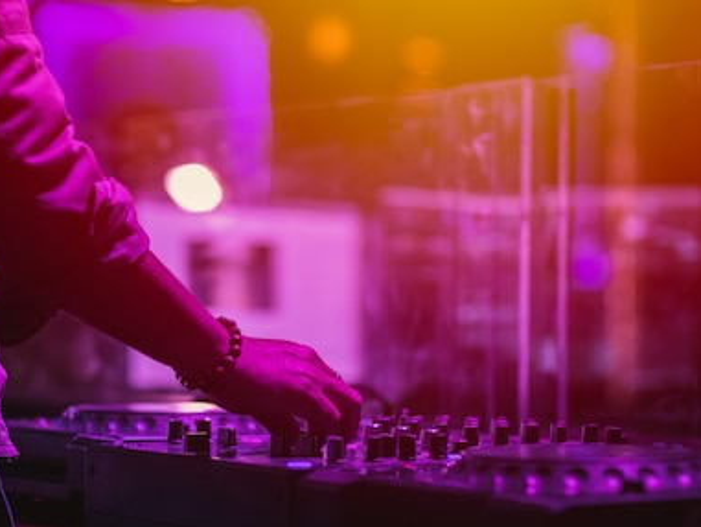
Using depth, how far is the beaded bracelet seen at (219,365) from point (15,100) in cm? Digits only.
31
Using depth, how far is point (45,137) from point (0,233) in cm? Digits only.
9
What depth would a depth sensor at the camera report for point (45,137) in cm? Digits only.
166
